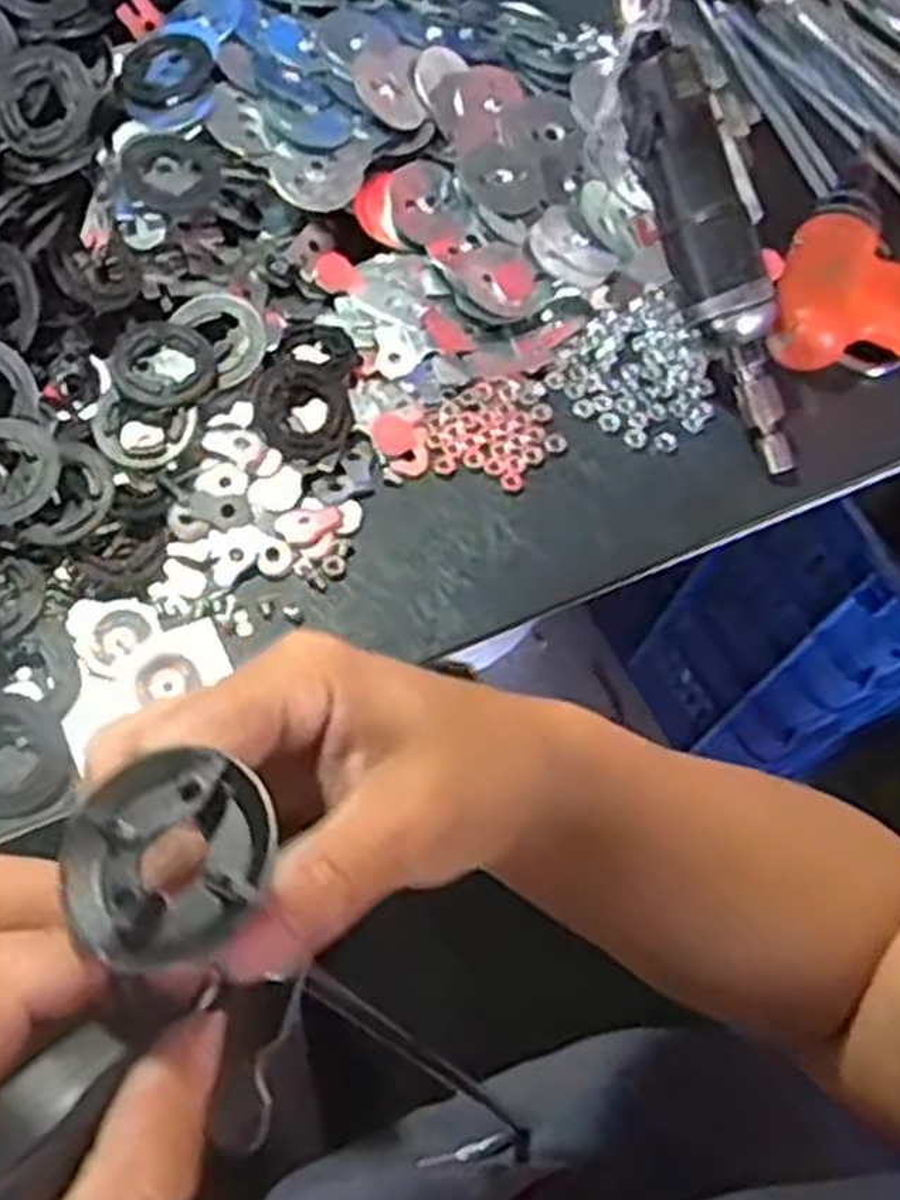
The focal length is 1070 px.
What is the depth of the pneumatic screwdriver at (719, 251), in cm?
50.2
